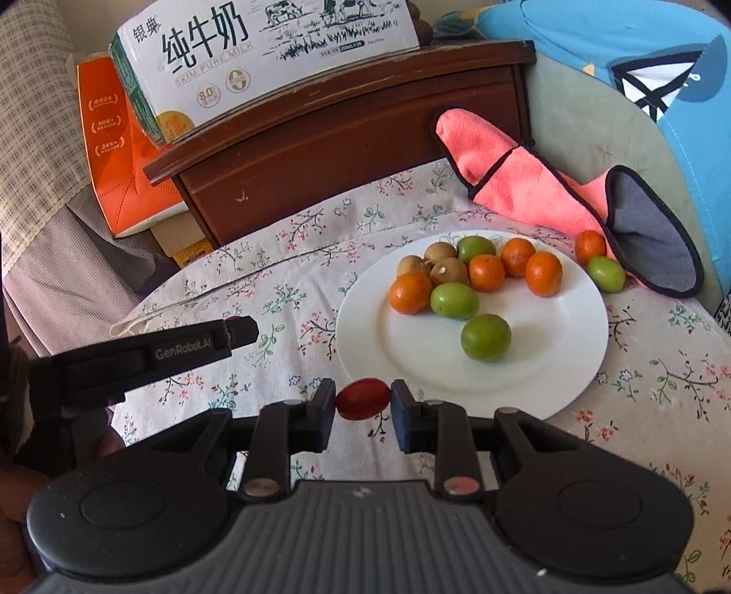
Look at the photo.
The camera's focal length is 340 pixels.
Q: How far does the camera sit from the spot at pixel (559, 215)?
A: 0.276 m
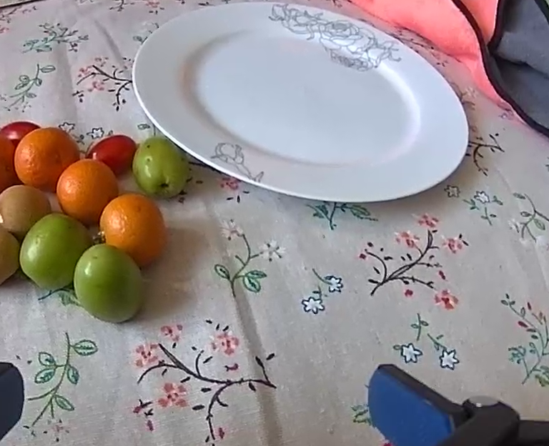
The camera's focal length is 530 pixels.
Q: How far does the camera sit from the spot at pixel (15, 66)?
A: 0.320 m
